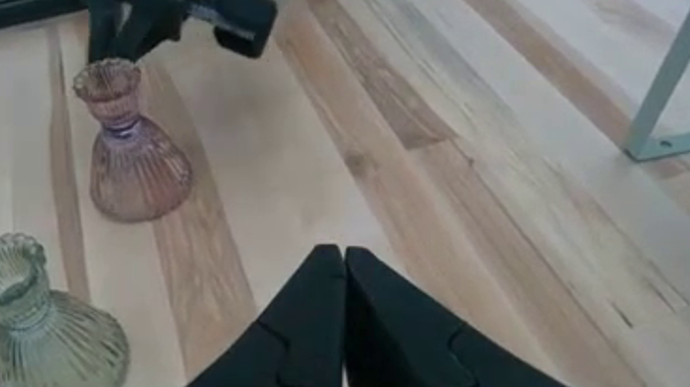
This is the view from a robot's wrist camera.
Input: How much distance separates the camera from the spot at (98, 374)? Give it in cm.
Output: Estimated at 30.4 centimetres.
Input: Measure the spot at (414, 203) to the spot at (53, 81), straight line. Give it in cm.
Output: Around 30.7 centimetres.
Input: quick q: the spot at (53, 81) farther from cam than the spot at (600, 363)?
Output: yes
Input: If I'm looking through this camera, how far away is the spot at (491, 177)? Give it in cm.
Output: Depth: 40.6 centimetres.
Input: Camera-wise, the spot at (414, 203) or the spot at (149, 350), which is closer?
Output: It looks like the spot at (149, 350) is nearer.
